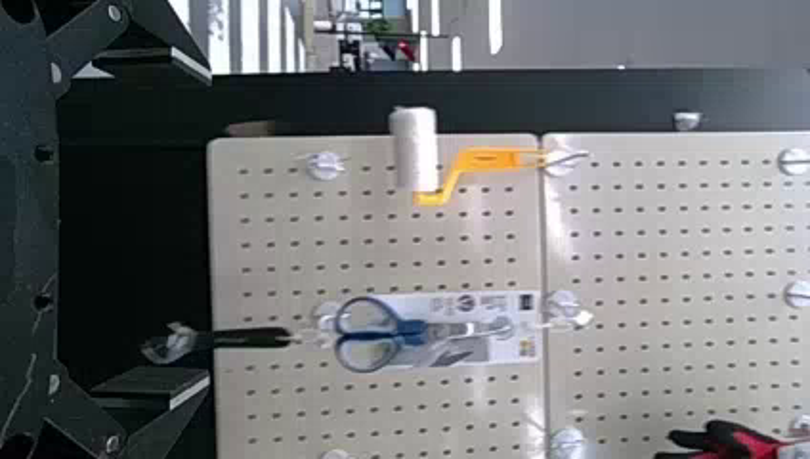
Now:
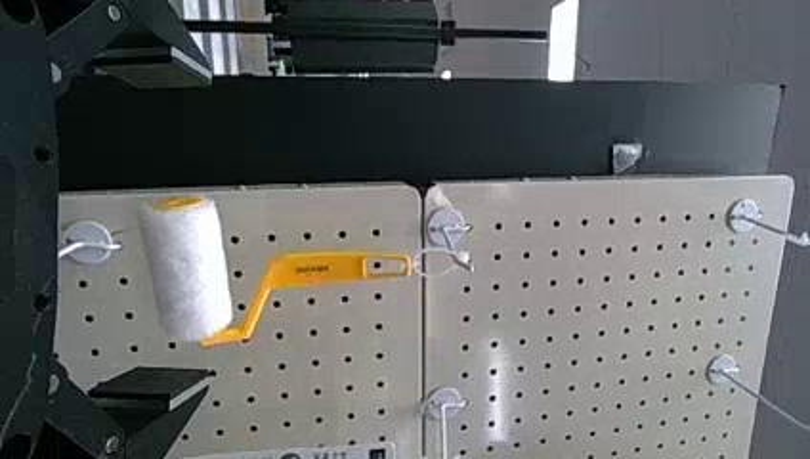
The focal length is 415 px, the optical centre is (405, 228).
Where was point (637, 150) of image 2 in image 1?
[695, 116]
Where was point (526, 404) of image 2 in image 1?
[629, 312]
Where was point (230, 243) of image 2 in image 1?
hidden
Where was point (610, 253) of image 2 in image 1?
[684, 188]
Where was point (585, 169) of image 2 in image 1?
[655, 128]
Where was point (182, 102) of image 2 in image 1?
[379, 85]
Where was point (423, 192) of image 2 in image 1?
[539, 137]
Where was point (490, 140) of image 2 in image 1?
[582, 110]
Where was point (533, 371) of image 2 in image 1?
[632, 283]
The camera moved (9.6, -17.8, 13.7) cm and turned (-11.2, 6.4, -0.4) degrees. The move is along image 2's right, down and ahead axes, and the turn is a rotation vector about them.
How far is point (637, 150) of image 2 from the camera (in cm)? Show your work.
In image 1: (695, 116)
Lens distortion: small
Without the rotation = (695, 116) rotated by (11.2, -6.4, 0.4) degrees = (649, 36)
Shift in y = 36 - 150 = -114 px
Pixels from centre = 36 - 228 = -192 px
Depth = (focal length * move down - pixels from centre * move ahead) / shift = (415 * (-17.8) - (-192) * 13.7) / (-114) = (-7387 - (-2630.4)) / (-114) = -4756.6 / (-114) = 41.7 cm
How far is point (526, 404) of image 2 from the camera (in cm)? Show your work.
In image 1: (629, 312)
Lens distortion: small
Without the rotation = (629, 312) rotated by (11.2, -6.4, 0.4) degrees = (568, 229)
Shift in y = 229 - 404 = -175 px
Pixels from centre = 229 - 228 = 1 px
Depth = (focal length * move down - pixels from centre * move ahead) / shift = (415 * (-17.8) - 1 * 13.7) / (-175) = (-7387 - 13.7) / (-175) = -7400.7 / (-175) = 42.3 cm
